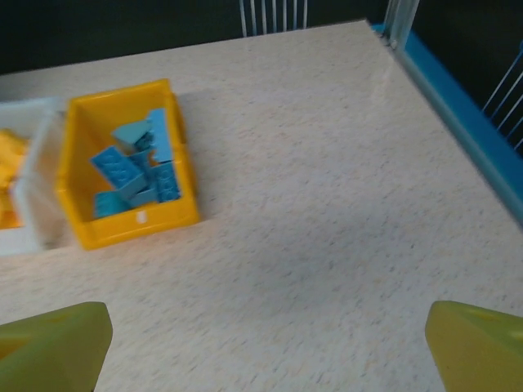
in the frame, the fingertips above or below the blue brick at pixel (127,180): below
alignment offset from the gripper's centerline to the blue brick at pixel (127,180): left by 15 cm / down by 6 cm
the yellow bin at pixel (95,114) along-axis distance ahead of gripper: 32 cm
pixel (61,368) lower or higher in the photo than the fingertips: lower
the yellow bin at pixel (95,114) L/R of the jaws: left
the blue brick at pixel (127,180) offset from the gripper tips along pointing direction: 25 cm
